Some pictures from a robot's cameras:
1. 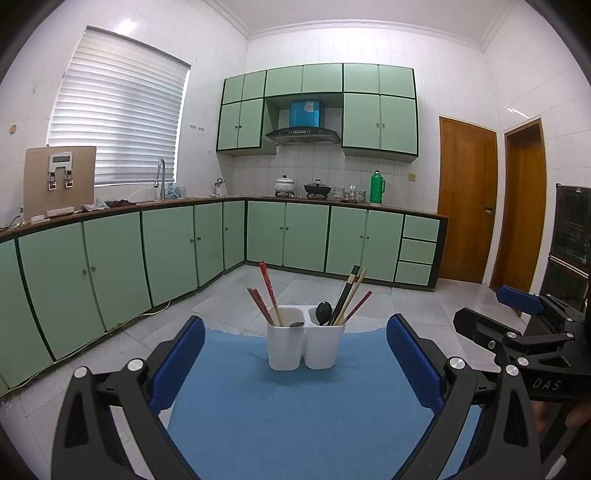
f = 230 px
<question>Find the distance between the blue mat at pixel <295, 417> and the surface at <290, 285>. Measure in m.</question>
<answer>1.81 m</answer>
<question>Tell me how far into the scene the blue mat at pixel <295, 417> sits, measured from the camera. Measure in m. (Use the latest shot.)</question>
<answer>0.31 m</answer>
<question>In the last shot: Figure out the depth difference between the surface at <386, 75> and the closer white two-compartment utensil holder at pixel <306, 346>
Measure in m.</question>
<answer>1.28 m</answer>
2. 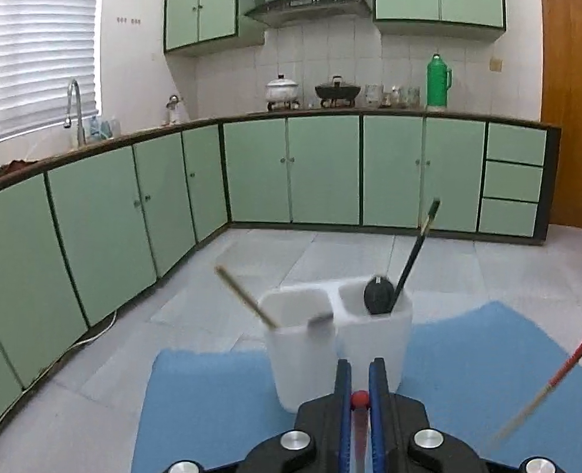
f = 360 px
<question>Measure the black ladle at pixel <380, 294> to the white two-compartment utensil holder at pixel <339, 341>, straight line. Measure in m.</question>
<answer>0.07 m</answer>
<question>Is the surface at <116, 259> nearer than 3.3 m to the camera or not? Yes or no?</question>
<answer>yes</answer>
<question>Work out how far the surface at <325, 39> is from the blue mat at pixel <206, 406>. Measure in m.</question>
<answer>2.61 m</answer>
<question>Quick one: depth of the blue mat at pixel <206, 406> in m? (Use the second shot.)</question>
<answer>0.38 m</answer>
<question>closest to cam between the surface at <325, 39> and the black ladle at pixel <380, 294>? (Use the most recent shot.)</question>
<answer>the black ladle at pixel <380, 294></answer>
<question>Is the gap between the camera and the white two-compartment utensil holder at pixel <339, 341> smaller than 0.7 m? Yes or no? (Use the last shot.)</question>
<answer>yes</answer>
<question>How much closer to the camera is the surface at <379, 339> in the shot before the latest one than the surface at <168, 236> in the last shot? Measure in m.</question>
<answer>1.35 m</answer>
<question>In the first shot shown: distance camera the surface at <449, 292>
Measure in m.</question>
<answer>2.02 m</answer>
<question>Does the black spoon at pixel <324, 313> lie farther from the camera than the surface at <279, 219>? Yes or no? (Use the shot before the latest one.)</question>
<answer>no</answer>
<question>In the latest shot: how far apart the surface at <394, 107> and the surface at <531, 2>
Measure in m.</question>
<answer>1.40 m</answer>
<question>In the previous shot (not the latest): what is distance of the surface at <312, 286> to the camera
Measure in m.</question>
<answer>2.13 m</answer>
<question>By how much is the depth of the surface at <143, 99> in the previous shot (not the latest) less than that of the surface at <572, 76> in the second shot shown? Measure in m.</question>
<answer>0.47 m</answer>
